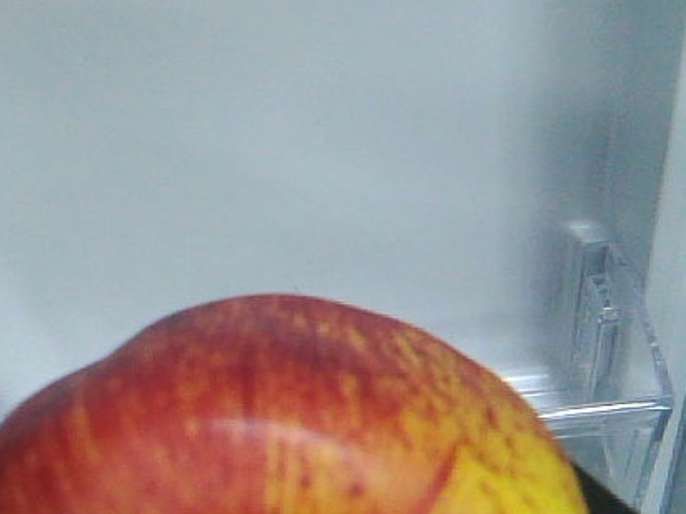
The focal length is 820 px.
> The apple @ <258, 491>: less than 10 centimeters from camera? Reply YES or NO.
YES
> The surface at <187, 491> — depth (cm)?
7.0 centimeters
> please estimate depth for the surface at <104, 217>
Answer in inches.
13.8 inches
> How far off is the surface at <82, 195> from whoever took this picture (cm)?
34.3 centimeters
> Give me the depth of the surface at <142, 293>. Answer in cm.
37.4 centimeters
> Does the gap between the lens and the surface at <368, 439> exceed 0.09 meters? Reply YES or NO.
NO
